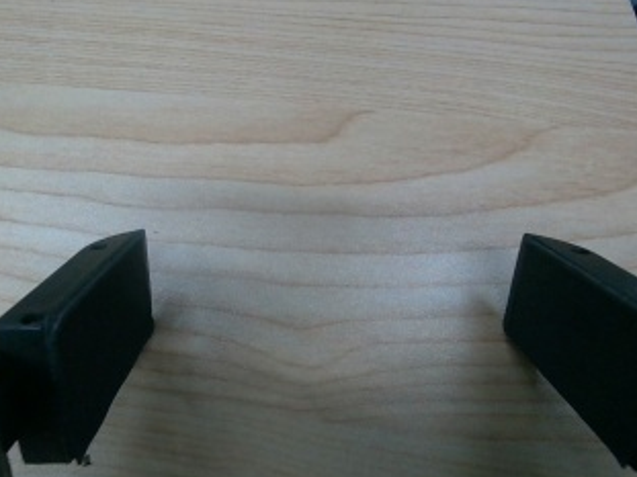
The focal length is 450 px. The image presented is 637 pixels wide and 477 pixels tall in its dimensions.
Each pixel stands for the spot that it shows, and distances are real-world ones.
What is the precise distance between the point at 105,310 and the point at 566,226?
141mm

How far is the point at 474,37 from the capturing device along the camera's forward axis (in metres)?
0.182

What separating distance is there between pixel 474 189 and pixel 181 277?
0.332 feet

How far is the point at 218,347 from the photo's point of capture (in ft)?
0.423

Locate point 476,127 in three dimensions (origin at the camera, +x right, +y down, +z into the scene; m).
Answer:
(0.056, -0.040, 0.165)

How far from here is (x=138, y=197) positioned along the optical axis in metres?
0.146

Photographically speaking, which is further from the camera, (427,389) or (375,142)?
(375,142)

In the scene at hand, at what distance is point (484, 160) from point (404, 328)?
67 mm

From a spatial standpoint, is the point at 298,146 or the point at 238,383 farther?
the point at 298,146

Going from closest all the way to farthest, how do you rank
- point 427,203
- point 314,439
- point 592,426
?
point 592,426, point 314,439, point 427,203

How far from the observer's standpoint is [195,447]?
0.118 metres

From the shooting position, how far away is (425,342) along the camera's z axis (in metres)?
0.134

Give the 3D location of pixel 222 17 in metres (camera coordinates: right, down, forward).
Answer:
(-0.040, -0.091, 0.179)

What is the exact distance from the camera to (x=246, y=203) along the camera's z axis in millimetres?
147

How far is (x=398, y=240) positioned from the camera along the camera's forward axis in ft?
0.478

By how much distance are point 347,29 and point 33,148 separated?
0.127m

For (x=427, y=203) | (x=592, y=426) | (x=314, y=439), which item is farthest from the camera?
(x=427, y=203)

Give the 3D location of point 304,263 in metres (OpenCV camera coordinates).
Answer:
(-0.005, 0.008, 0.141)

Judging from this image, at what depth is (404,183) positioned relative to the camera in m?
0.154

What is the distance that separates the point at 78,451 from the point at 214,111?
12.3cm

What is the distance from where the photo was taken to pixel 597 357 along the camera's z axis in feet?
0.263

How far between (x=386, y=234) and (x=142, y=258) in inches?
3.15

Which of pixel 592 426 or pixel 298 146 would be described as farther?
pixel 298 146
